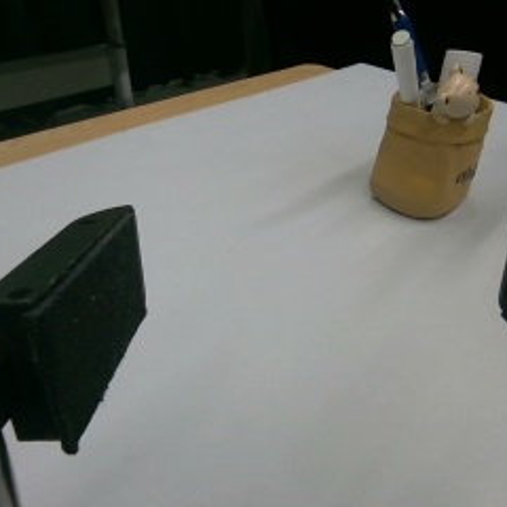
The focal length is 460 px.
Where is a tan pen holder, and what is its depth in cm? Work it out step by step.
Position in the image: (429, 148)
Edges: (383, 139), (477, 164)
Size in pixels = √((477 − 383)² + (164 − 139)²) = 97 px
Real size ≈ 7.0 cm
Depth = focal length × real size ÷ size in pixels = 460 × 7.0 ÷ 97 = 33.2 cm
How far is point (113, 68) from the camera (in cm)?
174.1
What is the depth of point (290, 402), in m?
0.21
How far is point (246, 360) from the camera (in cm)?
23.0
